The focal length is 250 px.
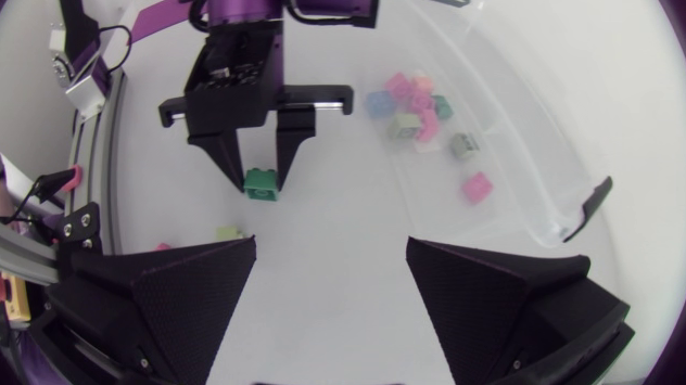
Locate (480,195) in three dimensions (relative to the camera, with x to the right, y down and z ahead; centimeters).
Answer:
(17.2, 0.6, 27.6)

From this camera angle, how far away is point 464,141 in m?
0.296

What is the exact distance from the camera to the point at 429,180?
0.968 ft

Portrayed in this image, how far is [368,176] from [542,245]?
0.307 meters

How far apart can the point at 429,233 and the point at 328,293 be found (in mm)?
130

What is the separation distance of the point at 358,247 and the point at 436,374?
0.177 metres

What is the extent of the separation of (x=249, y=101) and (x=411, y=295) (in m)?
0.233

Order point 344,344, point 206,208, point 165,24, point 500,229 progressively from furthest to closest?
point 165,24, point 500,229, point 206,208, point 344,344

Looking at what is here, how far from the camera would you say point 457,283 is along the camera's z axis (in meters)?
0.072

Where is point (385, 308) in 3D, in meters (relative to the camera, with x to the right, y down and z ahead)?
(0.044, 0.118, 0.229)

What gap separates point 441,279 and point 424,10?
0.304 metres

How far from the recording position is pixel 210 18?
0.367 feet

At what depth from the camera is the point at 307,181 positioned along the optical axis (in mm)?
268

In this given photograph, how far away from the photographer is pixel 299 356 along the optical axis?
0.196 m

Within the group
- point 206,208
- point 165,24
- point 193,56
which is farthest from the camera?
point 165,24

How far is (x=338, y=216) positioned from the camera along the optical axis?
25.9 cm

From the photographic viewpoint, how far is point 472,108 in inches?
11.91

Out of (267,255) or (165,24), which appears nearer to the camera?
(267,255)

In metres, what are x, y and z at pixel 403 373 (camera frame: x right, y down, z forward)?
(0.064, 0.190, 0.202)

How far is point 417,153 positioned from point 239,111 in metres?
0.246

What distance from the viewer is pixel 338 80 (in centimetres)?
33.7

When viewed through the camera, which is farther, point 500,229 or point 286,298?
point 500,229

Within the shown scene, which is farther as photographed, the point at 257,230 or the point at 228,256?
the point at 257,230
